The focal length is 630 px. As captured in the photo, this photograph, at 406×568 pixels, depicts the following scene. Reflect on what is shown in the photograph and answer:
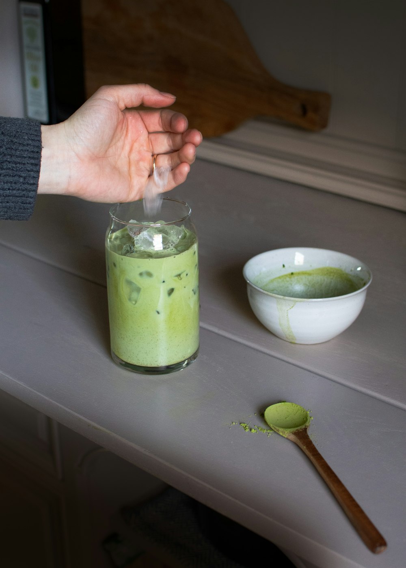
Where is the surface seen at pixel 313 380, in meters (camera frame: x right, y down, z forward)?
(0.12, 0.11, 0.70)

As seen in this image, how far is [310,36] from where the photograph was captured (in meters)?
1.42

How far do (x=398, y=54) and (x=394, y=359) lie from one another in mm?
802

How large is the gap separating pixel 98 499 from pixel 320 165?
86 cm

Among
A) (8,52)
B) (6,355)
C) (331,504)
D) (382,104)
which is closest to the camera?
(331,504)

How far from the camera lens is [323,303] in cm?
69

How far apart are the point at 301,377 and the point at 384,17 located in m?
0.90

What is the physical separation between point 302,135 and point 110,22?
572 millimetres

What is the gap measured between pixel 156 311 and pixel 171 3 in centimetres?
112

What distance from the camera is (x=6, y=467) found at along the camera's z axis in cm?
127

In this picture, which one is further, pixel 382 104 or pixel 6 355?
pixel 382 104

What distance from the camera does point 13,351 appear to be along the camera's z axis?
0.75 metres

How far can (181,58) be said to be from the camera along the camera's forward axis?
157 centimetres

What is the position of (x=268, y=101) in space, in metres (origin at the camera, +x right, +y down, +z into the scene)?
(0.15, -0.43, 1.49)

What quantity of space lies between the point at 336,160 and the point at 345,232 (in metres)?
0.40

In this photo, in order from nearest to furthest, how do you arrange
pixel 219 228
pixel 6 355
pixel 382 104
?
pixel 6 355
pixel 219 228
pixel 382 104

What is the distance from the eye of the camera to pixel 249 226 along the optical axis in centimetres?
112

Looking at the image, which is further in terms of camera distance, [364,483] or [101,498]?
[101,498]

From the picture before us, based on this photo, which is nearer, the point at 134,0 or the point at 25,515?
the point at 25,515

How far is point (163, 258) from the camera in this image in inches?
25.3

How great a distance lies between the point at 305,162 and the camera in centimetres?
147

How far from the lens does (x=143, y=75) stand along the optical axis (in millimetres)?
1616

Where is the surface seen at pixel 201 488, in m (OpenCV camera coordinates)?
(0.00, 0.18, 0.56)
